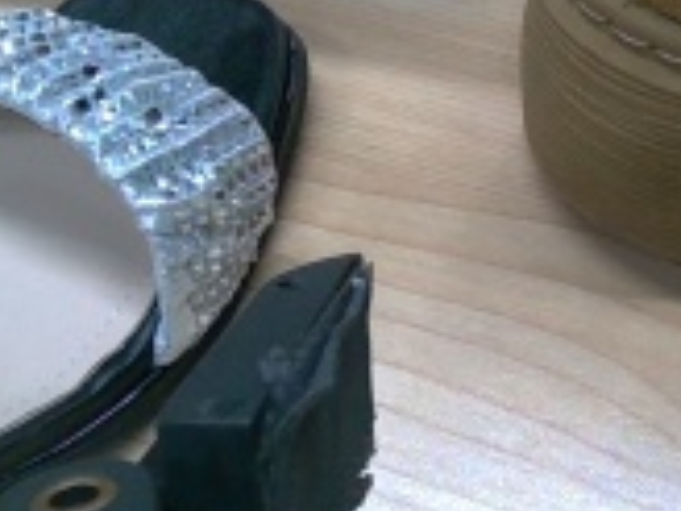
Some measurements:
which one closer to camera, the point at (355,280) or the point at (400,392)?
point at (355,280)
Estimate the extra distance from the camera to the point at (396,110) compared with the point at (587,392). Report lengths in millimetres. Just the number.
58
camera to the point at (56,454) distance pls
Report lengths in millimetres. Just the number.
166
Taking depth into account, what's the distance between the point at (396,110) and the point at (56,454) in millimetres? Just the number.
104
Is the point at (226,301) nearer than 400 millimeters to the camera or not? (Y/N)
Y
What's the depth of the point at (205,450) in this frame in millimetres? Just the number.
72
